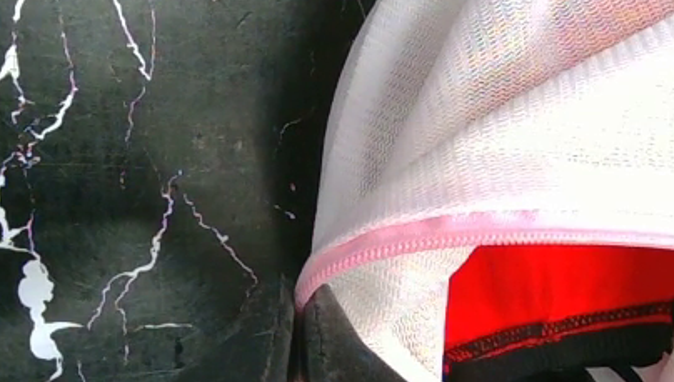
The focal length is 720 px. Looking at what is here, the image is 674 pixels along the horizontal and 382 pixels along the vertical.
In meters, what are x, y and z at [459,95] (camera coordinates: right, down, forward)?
(0.023, -0.018, 0.136)

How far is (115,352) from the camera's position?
0.197 m

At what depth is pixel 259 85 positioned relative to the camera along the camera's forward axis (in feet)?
0.642

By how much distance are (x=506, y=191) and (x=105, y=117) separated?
0.344 feet

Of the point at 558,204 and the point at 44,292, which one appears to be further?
the point at 44,292

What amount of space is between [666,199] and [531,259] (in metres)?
0.103

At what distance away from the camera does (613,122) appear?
0.418 ft

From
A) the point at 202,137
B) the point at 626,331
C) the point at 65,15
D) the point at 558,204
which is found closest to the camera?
the point at 558,204

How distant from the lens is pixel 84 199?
0.181 m

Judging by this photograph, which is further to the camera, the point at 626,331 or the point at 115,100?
the point at 626,331

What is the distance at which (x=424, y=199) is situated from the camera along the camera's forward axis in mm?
122

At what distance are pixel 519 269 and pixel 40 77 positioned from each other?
147mm

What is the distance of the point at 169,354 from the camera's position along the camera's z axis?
0.205 m

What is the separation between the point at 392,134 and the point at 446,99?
0.043 ft

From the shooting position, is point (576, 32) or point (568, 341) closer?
point (576, 32)

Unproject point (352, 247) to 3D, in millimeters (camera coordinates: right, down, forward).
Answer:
(3, 10, 121)

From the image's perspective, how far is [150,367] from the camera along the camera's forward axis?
204 mm

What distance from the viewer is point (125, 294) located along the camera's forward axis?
0.634 ft

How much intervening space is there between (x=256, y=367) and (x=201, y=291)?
0.371ft

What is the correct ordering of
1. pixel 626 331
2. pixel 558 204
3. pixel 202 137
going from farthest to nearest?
1. pixel 626 331
2. pixel 202 137
3. pixel 558 204

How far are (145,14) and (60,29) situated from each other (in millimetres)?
21

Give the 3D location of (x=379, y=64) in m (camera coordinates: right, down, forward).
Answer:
(0.009, -0.027, 0.153)

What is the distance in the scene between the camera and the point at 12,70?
0.539ft
